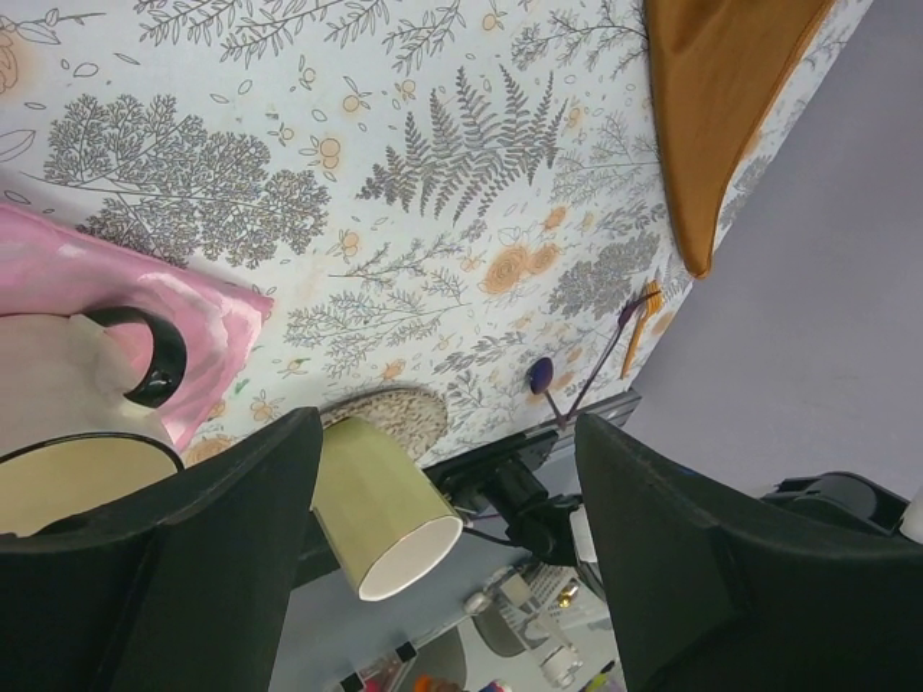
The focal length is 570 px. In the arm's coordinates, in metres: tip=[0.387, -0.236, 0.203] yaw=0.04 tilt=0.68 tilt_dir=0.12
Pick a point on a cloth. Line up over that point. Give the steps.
Cloth: at (59, 270)
Where the gripper would land: (189, 153)
Gap right in the picture ≈ -0.068 m
Gap up in the picture ≈ -0.018 m
Picture right, in the arm's axes = (cos(yaw), sin(yaw)) = (cos(0.04), sin(0.04)) = (0.999, 0.040)
Picture up, in the arm's axes = (-sin(yaw), cos(yaw)) = (-0.040, 0.999)
Move = gap right × picture right + gap up × picture up = -0.068 × (0.999, 0.040) + (-0.018) × (-0.040, 0.999) = (-0.067, -0.021) m
New position = tip + move = (0.387, -0.236) + (-0.067, -0.021) = (0.320, -0.257) m
Distance to move = √((-0.067)² + (-0.021)²) = 0.070 m
Already lined up (within 0.02 m)? 0.070 ≥ 0.02, so no
